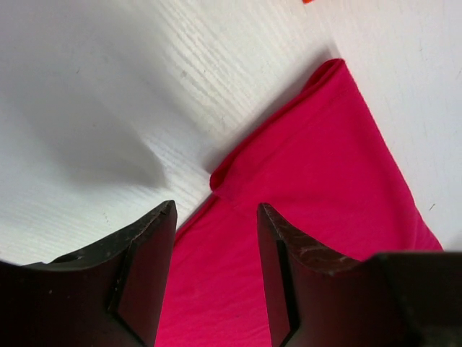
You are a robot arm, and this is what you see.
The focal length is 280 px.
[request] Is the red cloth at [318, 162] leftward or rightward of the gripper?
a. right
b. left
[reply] a
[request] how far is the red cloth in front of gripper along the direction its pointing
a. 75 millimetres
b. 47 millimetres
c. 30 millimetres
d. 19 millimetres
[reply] b
